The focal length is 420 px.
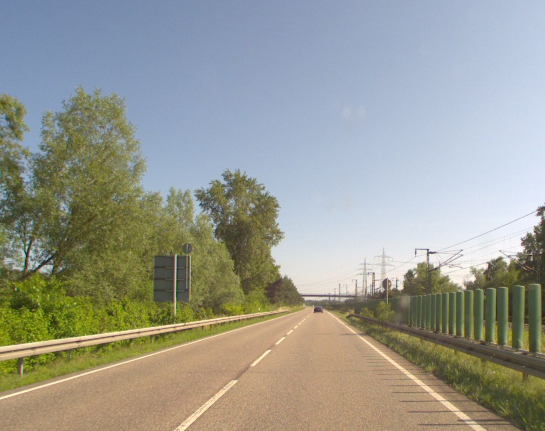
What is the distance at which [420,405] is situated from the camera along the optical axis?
5.70 meters

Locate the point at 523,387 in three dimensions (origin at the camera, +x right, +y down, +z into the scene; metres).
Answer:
(3.98, 2.63, 5.94)

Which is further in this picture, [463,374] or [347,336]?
[347,336]

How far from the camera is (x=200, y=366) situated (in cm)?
1058

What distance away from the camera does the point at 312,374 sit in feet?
29.0

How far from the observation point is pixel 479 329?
9.34 m

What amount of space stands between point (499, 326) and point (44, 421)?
8201 millimetres

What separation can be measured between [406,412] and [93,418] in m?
4.33

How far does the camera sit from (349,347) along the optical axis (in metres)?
14.4

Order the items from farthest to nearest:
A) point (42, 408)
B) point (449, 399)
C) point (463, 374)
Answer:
1. point (463, 374)
2. point (42, 408)
3. point (449, 399)

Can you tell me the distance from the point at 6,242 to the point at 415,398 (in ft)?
57.8

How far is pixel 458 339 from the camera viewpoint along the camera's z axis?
35.2ft

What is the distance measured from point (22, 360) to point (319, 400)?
993 centimetres

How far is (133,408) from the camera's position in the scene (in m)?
6.23

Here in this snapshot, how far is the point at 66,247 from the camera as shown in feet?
68.3

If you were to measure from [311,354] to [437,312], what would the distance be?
13.9 ft

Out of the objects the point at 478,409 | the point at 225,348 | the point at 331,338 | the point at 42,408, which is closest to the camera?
the point at 478,409

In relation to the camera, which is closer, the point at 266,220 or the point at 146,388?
the point at 146,388

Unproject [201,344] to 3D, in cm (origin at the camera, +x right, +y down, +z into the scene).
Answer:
(-292, 526, 1722)

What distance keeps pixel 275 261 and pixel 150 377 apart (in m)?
62.2

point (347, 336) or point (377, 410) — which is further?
point (347, 336)

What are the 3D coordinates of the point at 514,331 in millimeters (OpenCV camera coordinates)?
(4645, 2141, 7417)

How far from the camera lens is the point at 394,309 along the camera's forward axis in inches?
801
